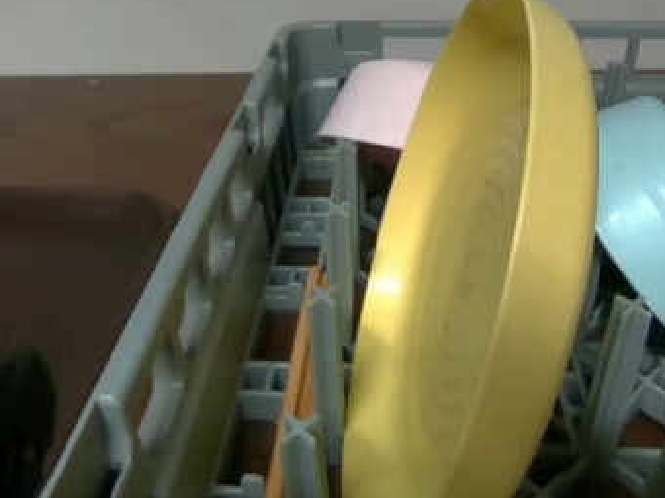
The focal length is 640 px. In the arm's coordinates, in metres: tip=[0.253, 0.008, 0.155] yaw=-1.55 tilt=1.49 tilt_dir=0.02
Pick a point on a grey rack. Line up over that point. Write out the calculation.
Grey rack: pixel (223, 245)
Spot straight below the gripper: below the picture
Gap right in the picture ≈ -0.063 m
Gap up in the picture ≈ 0.160 m
Picture right, in the arm's axes = (cos(yaw), sin(yaw)) = (cos(-1.55), sin(-1.55)) = (0.021, -1.000)
Picture up, in the arm's axes = (-sin(yaw), cos(yaw)) = (1.000, 0.021)
Move = gap right · picture right + gap up · picture up = -0.063 · (0.021, -1.000) + 0.160 · (1.000, 0.021) = (0.159, 0.066) m
Goal = tip + move = (0.253, 0.008) + (0.159, 0.066) = (0.412, 0.074) m
Distance to move = √(0.159² + 0.066²) = 0.172 m
Already lined up (within 0.02 m)? 0.172 ≥ 0.02, so no
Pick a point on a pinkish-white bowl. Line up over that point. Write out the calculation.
Pinkish-white bowl: pixel (376, 104)
Spot straight below the gripper: below the picture
Gap right in the picture ≈ 0.007 m
Gap up in the picture ≈ 0.234 m
Picture right, in the arm's axes = (cos(yaw), sin(yaw)) = (cos(-1.55), sin(-1.55)) = (0.021, -1.000)
Picture up, in the arm's axes = (-sin(yaw), cos(yaw)) = (1.000, 0.021)
Move = gap right · picture right + gap up · picture up = 0.007 · (0.021, -1.000) + 0.234 · (1.000, 0.021) = (0.234, -0.002) m
Goal = tip + move = (0.253, 0.008) + (0.234, -0.002) = (0.487, 0.006) m
Distance to move = √(0.234² + (-0.002)²) = 0.234 m
Already lined up (within 0.02 m)? 0.234 ≥ 0.02, so no
